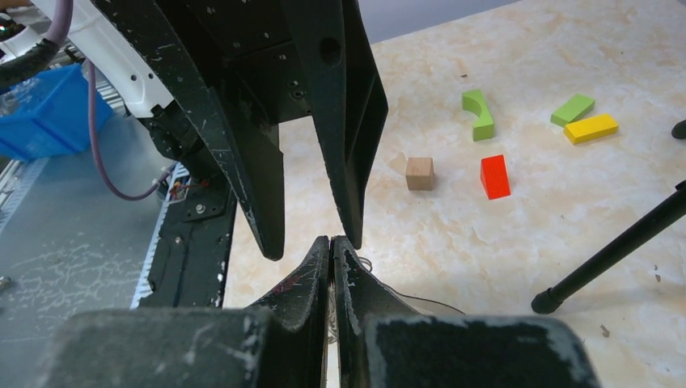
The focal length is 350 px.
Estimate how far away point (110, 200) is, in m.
0.597
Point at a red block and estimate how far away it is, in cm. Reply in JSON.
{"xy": [494, 177], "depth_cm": 40.3}
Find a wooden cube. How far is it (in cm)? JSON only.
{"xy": [419, 173], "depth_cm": 42.2}
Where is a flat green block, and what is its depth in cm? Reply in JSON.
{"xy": [573, 109], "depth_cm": 43.8}
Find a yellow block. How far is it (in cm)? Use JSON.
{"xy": [590, 128], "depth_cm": 41.4}
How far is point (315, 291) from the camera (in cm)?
8.7
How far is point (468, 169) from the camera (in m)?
0.442
